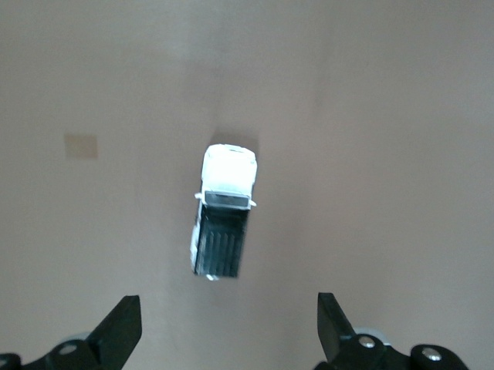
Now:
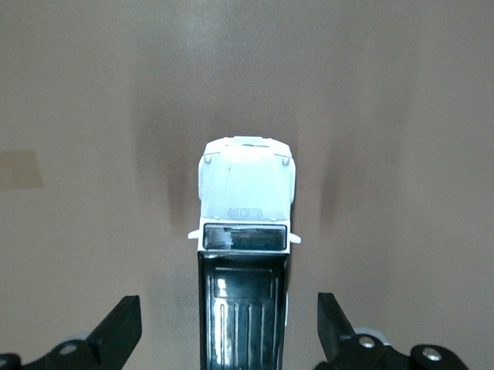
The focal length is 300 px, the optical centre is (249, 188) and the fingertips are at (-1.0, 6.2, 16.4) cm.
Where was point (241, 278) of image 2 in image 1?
[223, 219]
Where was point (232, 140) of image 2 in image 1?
[224, 146]
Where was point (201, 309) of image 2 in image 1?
[200, 234]
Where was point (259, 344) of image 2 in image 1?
[228, 257]
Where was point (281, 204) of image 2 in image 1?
[247, 184]
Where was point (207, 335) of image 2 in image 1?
[202, 248]
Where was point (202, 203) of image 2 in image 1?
[206, 179]
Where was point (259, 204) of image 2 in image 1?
[235, 183]
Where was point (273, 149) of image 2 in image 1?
[246, 154]
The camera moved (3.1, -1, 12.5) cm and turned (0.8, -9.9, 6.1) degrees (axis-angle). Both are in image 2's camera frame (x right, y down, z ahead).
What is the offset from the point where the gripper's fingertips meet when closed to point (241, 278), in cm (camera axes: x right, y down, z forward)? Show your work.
Same point in image 1: (223, 219)
Lens distortion: small
Corrected for the turn = (223, 219) rotated by (-0.8, 9.9, -6.1) degrees = (279, 223)
Parallax in y = 223 - 278 = -55 px
Pixels from centre = 223 - 188 = 35 px
Depth = (focal length * move down - pixels from centre * move ahead) / parallax = (300 * (-1) - 35 * 12.5) / (-55) = (-300 - 437.5) / (-55) = -737.5 / (-55) = 13.4 cm
Right of the camera = (x - centre x) * depth / focal length = (241 - 249) * 13.4 / 300 = -0.4 cm
Down from the camera = (y - centre y) * depth / focal length = (278 - 188) * 13.4 / 300 = 4.0 cm
Offset = (right, down, depth) - fingertips = (-0.4, 4.0, 13.4) - (-1.0, 6.2, 16.4) = (0.6, -2.2, -3.0) cm
Between the fingers? no
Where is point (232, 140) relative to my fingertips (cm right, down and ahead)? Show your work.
Same point in image 1: (224, 146)
Lens distortion: small
Corrected for the turn = (224, 146) rotated by (-0.8, 9.9, -6.1) degrees = (272, 150)
Parallax in x = 272 - 232 = 40 px
Pixels from centre = 272 - 249 = 23 px
Depth = (focal length * move right - pixels from centre * move ahead) / parallax = (300 * 3.1 - 23 * 12.5) / 40 = (930 - 287.5) / 40 = 642.5 / 40 = 16.1 cm
Right of the camera = (x - centre x) * depth / focal length = (232 - 249) * 16.1 / 300 = -0.9 cm
Down from the camera = (y - centre y) * depth / focal length = (140 - 188) * 16.1 / 300 = -2.6 cm
Offset = (right, down, depth) - fingertips = (-0.9, -2.6, 16.1) - (-1.0, 6.2, 16.4) = (0.1, -8.8, -0.3) cm
Between the fingers? no
